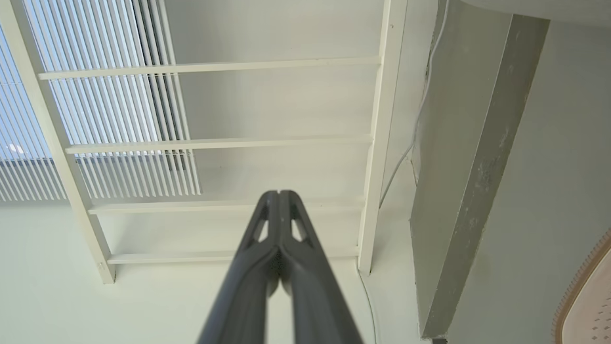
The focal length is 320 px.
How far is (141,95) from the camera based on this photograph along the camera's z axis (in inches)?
31.93

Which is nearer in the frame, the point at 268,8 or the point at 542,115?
the point at 542,115

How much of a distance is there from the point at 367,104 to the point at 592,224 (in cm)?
63.4

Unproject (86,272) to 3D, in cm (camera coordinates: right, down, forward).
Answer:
(-73.4, 34.1, 99.7)

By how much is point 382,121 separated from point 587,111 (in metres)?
0.368

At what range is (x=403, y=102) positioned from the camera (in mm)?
994

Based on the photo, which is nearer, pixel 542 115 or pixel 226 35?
pixel 542 115

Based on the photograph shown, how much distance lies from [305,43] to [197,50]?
0.316 m

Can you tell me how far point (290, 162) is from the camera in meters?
1.111

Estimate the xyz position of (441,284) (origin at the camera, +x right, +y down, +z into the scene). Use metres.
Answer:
(0.363, 0.303, 0.900)

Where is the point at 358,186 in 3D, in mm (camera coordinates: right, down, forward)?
(181, 51, 1144)

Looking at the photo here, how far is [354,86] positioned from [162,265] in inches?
33.38

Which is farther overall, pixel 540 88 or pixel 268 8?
pixel 268 8

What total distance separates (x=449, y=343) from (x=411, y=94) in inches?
29.68

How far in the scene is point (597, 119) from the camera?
0.521 meters

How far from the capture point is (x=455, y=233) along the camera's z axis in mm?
818

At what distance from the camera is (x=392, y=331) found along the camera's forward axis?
3.298ft

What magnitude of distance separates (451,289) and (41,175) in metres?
1.391

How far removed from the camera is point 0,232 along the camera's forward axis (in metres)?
1.014

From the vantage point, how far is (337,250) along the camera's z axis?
3.355ft

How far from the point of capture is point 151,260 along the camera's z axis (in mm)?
1002
